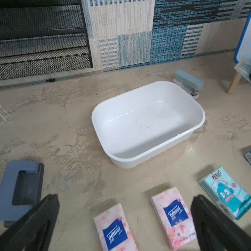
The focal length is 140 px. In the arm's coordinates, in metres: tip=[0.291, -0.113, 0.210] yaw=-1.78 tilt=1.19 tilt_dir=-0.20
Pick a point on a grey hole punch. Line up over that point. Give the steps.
Grey hole punch: pixel (18, 191)
Where the gripper would land: (127, 230)
Offset right in the image ≈ -0.212 m
Offset up in the image ≈ 0.060 m
Image right, in the arm's axes = (cos(yaw), sin(yaw)) = (cos(-1.78), sin(-1.78)) = (-0.208, -0.978)
Image up, in the arm's axes = (-sin(yaw), cos(yaw)) = (0.978, -0.208)
Move = offset right × image right + offset up × image up = -0.212 × (-0.208, -0.978) + 0.060 × (0.978, -0.208) = (0.103, 0.195) m
Target = tip + move = (0.291, -0.113) + (0.103, 0.195) = (0.394, 0.082) m
Length of the move = √(0.103² + 0.195²) = 0.221 m
Lined up before the move (within 0.02 m)? 0.221 ≥ 0.02, so no
